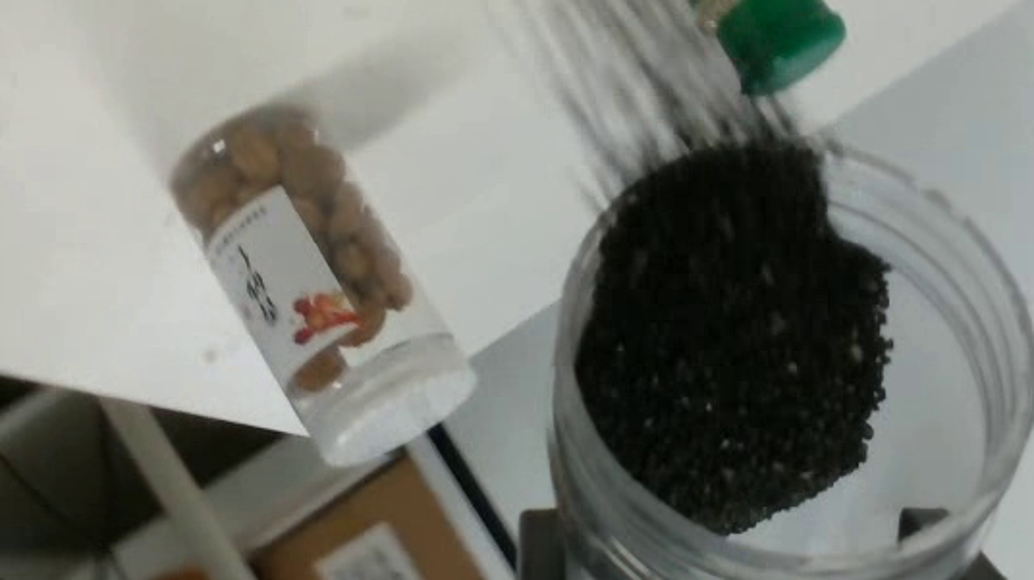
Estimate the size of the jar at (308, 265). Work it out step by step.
Physical size ≈ 13.1 cm
Opposite edges: (223, 123), (412, 437)
Apparent size = √((412 - 223)² + (437 - 123)²) = 366 px
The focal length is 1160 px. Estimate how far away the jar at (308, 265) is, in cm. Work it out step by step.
Depth = focal length × physical size / apparent size = 1160 × 13.1 / 366 = 41.5 cm
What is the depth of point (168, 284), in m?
0.498
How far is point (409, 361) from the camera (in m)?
0.405
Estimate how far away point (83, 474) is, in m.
1.408
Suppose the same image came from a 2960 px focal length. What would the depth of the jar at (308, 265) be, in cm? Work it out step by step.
Depth = focal length × physical size / apparent size = 2960 × 13.1 / 366 = 105.9 cm
